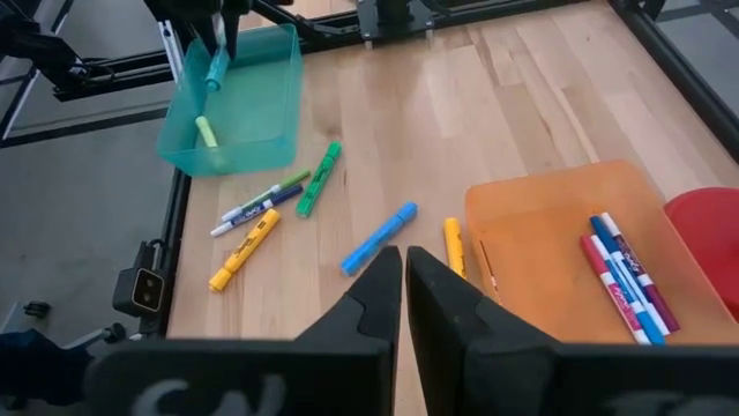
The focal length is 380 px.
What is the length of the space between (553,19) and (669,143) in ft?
0.956

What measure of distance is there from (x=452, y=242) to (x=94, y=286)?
1577mm

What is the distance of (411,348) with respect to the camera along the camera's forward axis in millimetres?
403

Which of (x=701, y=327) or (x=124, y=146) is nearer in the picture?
(x=701, y=327)

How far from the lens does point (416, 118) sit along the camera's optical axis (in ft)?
1.853

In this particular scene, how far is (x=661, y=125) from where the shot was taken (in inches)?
19.56

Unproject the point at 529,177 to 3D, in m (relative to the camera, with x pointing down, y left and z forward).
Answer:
(-0.036, -0.172, 0.409)

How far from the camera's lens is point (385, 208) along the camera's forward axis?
1.620 feet

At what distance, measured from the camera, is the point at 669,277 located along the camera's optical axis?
382 mm

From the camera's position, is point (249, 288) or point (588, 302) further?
point (249, 288)

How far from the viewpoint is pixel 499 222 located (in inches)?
17.90

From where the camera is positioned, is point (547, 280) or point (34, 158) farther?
point (34, 158)

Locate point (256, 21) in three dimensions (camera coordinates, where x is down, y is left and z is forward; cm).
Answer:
(-37.1, 22.4, 73.8)

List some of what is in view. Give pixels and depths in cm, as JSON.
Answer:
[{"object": "orange tray", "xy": [543, 220], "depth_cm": 44.7}]

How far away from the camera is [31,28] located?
0.616 meters

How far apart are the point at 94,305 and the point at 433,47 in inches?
60.05

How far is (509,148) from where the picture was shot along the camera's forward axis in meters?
0.513

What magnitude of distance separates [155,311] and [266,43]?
1.531ft
